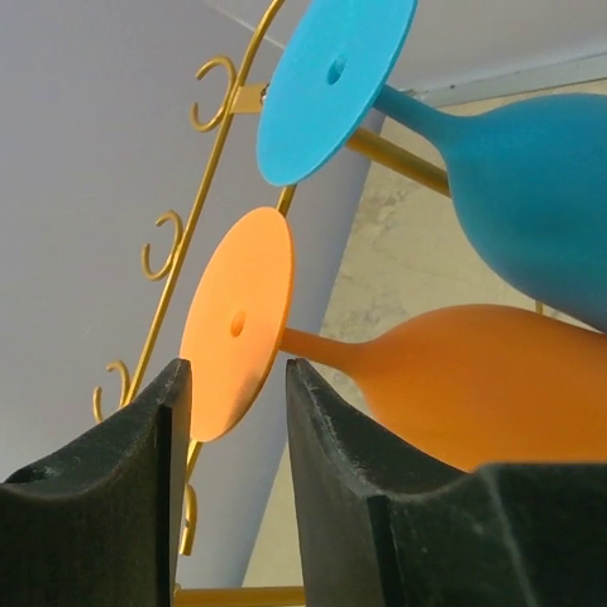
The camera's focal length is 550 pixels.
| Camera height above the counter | 43 centimetres. |
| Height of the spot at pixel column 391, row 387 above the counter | 29 centimetres. |
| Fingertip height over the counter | 35 centimetres. |
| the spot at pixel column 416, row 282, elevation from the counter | 0 centimetres. |
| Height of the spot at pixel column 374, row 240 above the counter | 0 centimetres. |
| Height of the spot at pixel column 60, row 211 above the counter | 33 centimetres. |
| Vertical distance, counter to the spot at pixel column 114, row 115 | 30 centimetres. |
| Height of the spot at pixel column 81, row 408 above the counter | 25 centimetres. |
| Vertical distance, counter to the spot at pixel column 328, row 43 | 35 centimetres. |
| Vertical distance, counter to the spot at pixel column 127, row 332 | 22 centimetres. |
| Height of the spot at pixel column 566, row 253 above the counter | 25 centimetres. |
